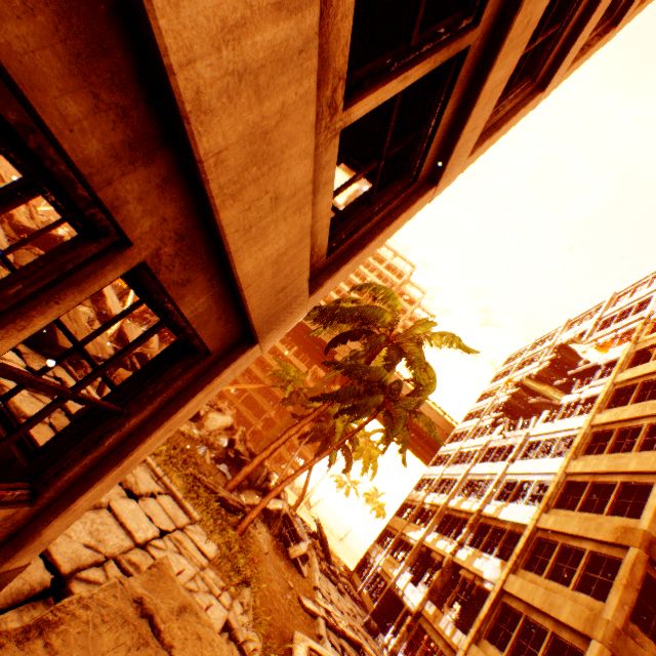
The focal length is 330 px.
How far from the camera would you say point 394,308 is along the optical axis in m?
14.3

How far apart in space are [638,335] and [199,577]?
972 inches

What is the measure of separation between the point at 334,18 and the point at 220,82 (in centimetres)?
76

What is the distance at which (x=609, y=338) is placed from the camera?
2217cm

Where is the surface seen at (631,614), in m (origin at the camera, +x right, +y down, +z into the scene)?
(13.37, 12.60, 14.43)

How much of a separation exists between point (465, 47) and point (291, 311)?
2588mm

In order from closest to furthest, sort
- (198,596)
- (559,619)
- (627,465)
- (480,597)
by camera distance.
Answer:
(198,596) → (559,619) → (627,465) → (480,597)

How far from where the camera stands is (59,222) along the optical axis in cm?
360

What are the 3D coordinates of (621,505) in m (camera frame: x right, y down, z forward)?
(13.23, 8.01, 14.77)

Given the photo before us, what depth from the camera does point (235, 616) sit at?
5.48m

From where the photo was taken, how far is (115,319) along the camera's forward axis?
319 cm

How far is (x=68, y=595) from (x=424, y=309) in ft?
258

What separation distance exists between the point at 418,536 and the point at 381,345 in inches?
665

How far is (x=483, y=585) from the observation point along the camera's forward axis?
1478cm

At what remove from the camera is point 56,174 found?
1.13m

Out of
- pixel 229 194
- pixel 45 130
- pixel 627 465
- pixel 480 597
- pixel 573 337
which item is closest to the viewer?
pixel 45 130

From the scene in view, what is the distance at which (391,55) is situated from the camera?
212 cm

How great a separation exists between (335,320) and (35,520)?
44.2 ft

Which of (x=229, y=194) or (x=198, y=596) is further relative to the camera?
(x=198, y=596)

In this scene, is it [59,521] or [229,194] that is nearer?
[229,194]

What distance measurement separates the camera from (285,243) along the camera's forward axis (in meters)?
2.24

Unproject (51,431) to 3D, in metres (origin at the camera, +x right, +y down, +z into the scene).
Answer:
(-4.34, 1.62, 5.15)

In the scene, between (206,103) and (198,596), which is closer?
(206,103)
